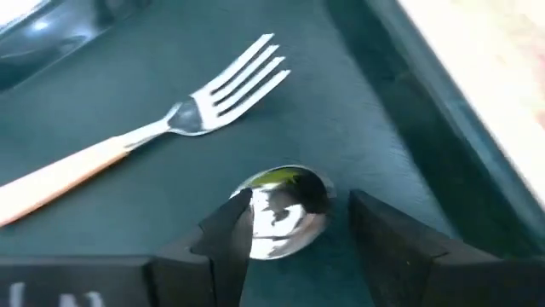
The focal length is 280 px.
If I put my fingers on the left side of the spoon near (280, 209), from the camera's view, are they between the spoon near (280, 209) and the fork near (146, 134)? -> Yes.
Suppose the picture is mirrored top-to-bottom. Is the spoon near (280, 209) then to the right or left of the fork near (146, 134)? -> Right.
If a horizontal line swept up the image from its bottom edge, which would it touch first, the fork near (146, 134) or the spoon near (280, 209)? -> The spoon.
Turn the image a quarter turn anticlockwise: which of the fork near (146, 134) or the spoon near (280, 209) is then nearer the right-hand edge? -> The spoon.
